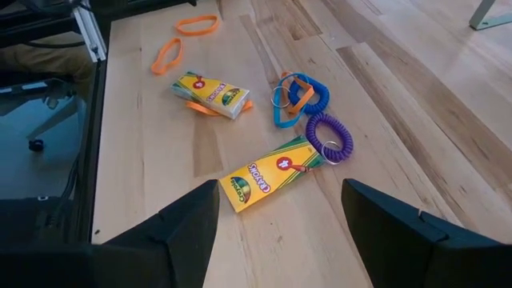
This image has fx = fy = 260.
Measuring sideways from the purple coil, which edge of the frame, left or right, could a ruler reach in the shortest distance? -> right
Would nudging the purple coil a little to the right in the camera's view make the gap between the purple coil and the gripper smaller or larger? -> larger
